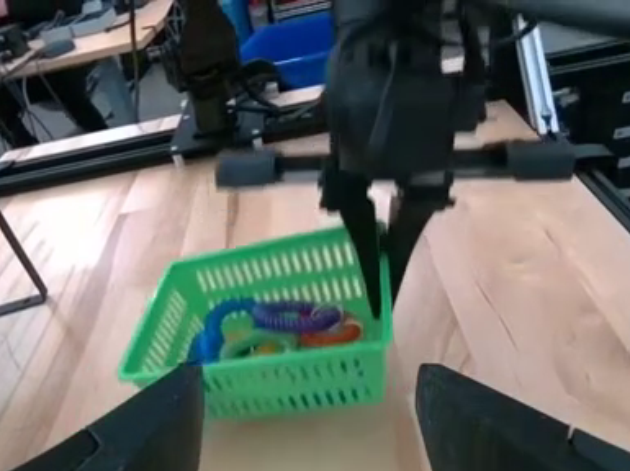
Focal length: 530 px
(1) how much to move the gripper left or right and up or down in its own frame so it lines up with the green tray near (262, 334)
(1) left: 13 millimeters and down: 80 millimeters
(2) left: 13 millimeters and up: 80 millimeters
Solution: 1
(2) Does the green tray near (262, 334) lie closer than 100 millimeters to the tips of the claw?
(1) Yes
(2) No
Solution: 2
